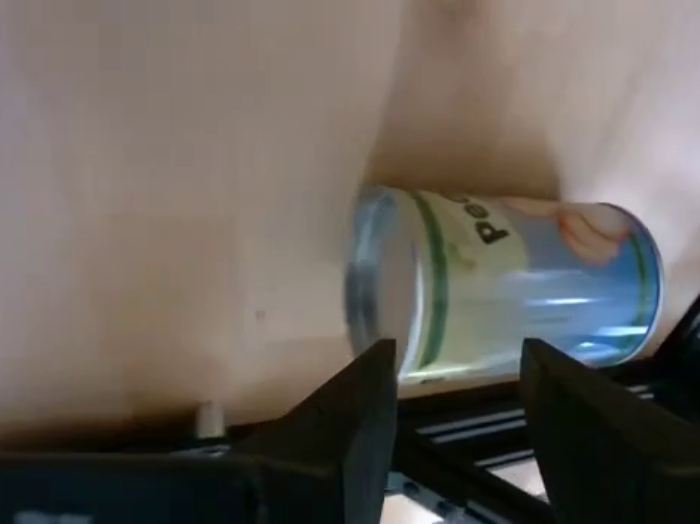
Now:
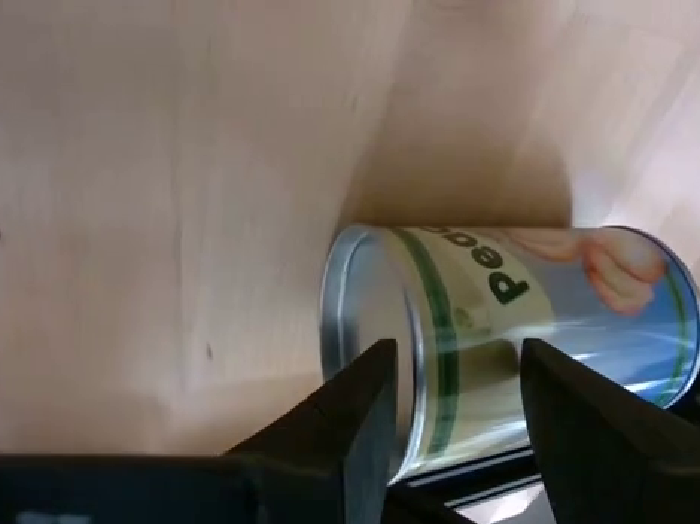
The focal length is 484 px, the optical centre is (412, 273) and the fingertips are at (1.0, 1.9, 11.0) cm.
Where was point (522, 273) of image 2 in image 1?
[503, 223]
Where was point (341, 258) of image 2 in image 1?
[364, 217]
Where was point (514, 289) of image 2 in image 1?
[495, 234]
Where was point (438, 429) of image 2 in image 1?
[429, 343]
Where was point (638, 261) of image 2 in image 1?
[606, 224]
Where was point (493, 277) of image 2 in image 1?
[479, 224]
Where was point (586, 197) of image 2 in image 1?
[571, 176]
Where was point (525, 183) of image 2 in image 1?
[514, 163]
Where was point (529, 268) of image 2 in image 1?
[510, 221]
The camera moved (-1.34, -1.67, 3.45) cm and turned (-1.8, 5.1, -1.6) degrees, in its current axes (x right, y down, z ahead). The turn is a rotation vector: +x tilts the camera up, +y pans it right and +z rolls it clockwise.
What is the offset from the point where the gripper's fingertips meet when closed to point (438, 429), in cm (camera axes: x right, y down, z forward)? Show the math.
Match in image 1: (429, 343)
Lens distortion: small
Without the rotation = (429, 343) rotated by (1.8, -5.1, 1.6) degrees = (384, 327)
Disparity in y = 327 - 429 = -102 px
Pixels from centre = 327 - 273 = 54 px
Depth = (focal length * move down - pixels from centre * move ahead) / disparity = (484 * (-1.67) - 54 * 3.45) / (-102) = (-808.28 - 186.3) / (-102) = -994.58 / (-102) = 9.8 cm
Right of the camera = (x - centre x) * depth / focal length = (438 - 412) * 9.8 / 484 = 0.5 cm
Down from the camera = (y - centre y) * depth / focal length = (429 - 273) * 9.8 / 484 = 3.2 cm
From the fingertips = (right, down, depth) - fingertips = (0.5, 3.2, 9.8) - (1.0, 1.9, 11.0) = (-0.5, 1.3, -1.2) cm
If I closed now, would that point be between the fingertips? yes
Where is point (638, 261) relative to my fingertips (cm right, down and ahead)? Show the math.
Match in image 1: (606, 224)
Lens distortion: small
Without the rotation = (606, 224) rotated by (1.8, -5.1, 1.6) degrees = (560, 215)
Disparity in x = 560 - 638 = -78 px
Pixels from centre = 560 - 412 = 148 px
Depth = (focal length * move right - pixels from centre * move ahead) / disparity = (484 * (-1.34) - 148 * 3.45) / (-78) = (-648.56 - 510.6) / (-78) = -1159.16 / (-78) = 14.9 cm
Right of the camera = (x - centre x) * depth / focal length = (638 - 412) * 14.9 / 484 = 7.0 cm
Down from the camera = (y - centre y) * depth / focal length = (261 - 273) * 14.9 / 484 = -0.4 cm
From the fingertips = (right, down, depth) - fingertips = (7.0, -0.4, 14.9) - (1.0, 1.9, 11.0) = (6.0, -2.3, 3.9) cm
If I closed now, would that point be between the fingertips? no
